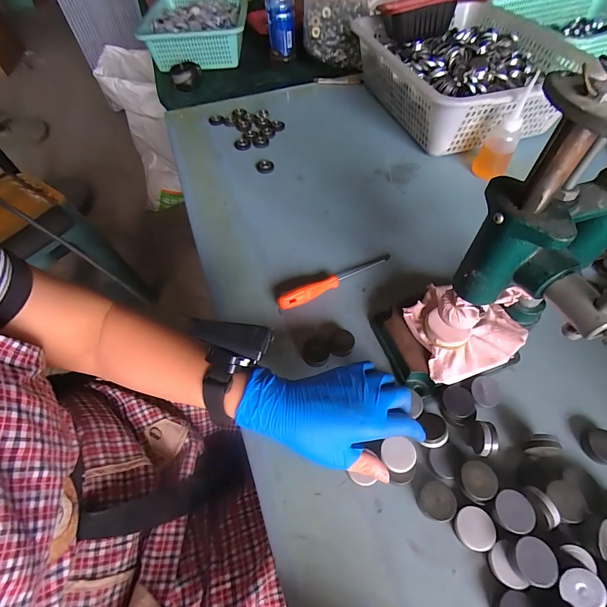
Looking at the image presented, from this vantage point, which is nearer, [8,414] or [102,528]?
[8,414]

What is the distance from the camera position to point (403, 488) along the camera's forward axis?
0.325 metres

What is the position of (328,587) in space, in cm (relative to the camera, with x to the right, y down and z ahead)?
(2.2, 24.5, 28.7)

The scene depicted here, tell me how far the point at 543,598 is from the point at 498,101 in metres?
0.626

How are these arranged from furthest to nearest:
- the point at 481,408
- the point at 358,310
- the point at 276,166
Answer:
1. the point at 276,166
2. the point at 358,310
3. the point at 481,408

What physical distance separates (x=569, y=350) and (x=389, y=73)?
0.584m

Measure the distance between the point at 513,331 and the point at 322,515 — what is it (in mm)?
289

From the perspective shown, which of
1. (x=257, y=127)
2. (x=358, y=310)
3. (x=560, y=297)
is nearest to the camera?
(x=560, y=297)

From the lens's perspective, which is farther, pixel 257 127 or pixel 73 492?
pixel 257 127

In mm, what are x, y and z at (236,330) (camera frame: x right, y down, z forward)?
(-60, 24, 300)

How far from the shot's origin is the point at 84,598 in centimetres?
28.2

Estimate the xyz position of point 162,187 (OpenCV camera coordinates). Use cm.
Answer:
(-71.3, -58.7, 167.9)

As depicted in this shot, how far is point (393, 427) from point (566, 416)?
0.222 m

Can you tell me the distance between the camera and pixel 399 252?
0.510 metres

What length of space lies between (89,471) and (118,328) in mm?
139

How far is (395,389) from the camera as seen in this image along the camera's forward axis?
0.320 meters

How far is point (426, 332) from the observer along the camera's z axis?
0.382 m

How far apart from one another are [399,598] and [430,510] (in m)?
0.074

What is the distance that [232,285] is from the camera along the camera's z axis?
1.640 ft

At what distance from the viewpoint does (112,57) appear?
145.6 cm

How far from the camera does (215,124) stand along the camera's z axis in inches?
29.97

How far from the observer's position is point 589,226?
10.91 inches
